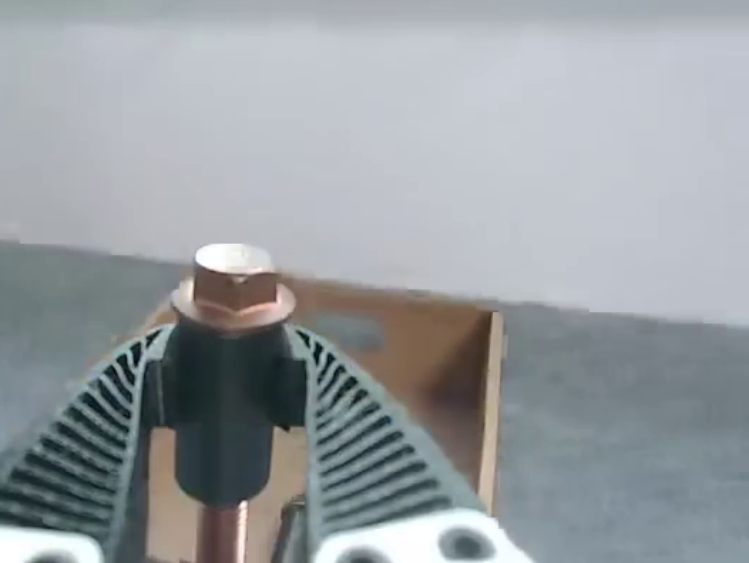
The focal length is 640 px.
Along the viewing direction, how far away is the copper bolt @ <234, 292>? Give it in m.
0.112 meters
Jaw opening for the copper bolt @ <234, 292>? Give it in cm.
1.9 centimeters
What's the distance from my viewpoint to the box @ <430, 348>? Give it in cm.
37.2 centimeters
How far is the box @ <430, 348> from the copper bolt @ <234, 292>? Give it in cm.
28.0 centimeters
